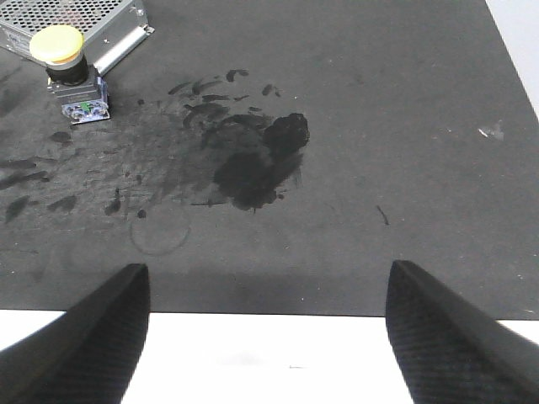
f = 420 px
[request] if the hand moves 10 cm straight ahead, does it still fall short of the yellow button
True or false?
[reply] true
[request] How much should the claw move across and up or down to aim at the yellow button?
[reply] Translate 15.6 cm to the left and 5.9 cm up.
